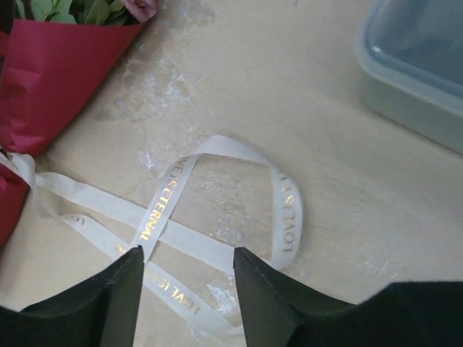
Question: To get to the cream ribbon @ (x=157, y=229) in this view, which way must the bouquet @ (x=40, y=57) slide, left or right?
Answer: right

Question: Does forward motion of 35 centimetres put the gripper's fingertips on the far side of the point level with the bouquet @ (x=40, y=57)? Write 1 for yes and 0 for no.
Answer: 1

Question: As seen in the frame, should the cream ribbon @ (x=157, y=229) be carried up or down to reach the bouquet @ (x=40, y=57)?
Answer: up

